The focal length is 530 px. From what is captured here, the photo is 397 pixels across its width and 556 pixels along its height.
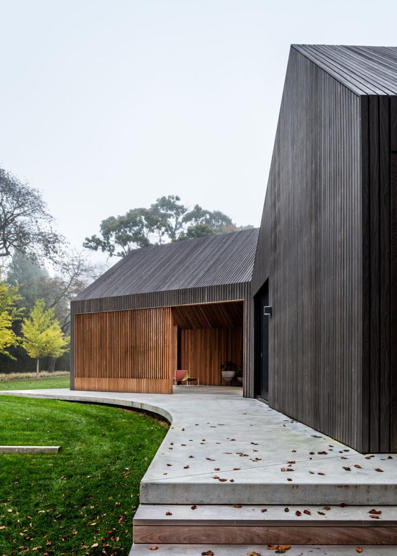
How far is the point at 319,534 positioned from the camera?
10.4ft

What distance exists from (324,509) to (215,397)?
28.4ft

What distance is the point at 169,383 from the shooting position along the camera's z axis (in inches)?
521

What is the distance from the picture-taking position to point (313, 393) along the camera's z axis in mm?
6176

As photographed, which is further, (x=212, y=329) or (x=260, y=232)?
(x=212, y=329)

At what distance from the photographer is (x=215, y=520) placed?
3.23 metres

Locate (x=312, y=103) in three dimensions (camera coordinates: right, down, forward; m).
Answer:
(1.39, -2.12, 6.48)

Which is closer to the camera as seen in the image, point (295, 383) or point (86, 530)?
point (86, 530)

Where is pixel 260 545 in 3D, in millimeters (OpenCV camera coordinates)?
(371, 1593, 3168)

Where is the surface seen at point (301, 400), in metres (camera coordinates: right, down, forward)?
(1.32, 1.57, 6.82)

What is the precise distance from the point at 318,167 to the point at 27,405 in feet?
27.5

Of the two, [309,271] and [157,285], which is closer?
[309,271]

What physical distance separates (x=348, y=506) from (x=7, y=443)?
18.1 feet

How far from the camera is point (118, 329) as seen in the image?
1471 cm

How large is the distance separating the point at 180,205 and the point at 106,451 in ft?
121

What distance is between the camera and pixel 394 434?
178 inches

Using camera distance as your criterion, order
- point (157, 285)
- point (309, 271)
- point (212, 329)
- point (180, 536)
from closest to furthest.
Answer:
point (180, 536), point (309, 271), point (157, 285), point (212, 329)

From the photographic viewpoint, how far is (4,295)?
2378 cm

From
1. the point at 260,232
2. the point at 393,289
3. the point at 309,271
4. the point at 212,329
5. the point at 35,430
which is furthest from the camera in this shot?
the point at 212,329

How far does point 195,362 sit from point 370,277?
1361cm

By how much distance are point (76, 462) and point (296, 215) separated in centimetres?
432

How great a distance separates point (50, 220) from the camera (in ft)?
107

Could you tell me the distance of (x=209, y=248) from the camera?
15922mm
